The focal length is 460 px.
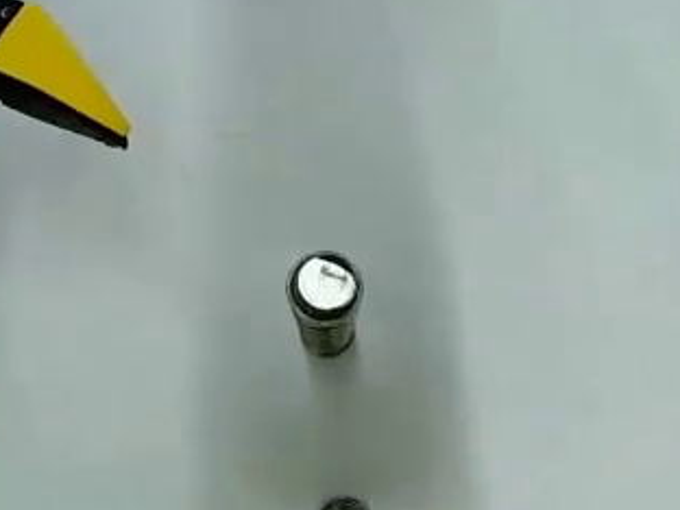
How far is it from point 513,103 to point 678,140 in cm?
9.5

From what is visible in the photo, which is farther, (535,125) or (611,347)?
(535,125)

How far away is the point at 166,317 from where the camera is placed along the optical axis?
0.141 meters

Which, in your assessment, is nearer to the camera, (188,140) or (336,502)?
(336,502)

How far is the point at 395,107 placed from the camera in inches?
6.72

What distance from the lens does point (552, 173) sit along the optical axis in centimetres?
16.5

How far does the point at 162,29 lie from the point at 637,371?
24.3 cm

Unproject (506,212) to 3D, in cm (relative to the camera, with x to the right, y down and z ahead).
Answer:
(5.9, -1.7, 15.8)

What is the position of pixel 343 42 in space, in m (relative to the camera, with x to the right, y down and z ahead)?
(0.001, -0.091, 0.182)

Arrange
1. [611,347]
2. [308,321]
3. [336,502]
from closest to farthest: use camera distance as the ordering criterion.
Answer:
[308,321]
[336,502]
[611,347]

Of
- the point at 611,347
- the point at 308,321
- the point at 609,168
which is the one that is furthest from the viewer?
the point at 609,168

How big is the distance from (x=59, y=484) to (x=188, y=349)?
0.223 feet

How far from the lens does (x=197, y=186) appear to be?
6.17 inches

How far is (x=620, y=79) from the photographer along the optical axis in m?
0.188

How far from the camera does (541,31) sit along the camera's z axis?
0.194m

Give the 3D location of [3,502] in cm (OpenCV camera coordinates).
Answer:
(-12.4, 8.3, 11.6)

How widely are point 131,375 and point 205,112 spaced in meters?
0.101

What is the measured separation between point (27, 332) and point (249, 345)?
0.085 m

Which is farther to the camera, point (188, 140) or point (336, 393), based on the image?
point (188, 140)

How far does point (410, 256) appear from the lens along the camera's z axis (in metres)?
0.151

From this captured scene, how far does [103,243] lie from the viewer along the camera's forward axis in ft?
0.489

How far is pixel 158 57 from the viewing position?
17.8 cm

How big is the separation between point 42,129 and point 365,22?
14.6 centimetres
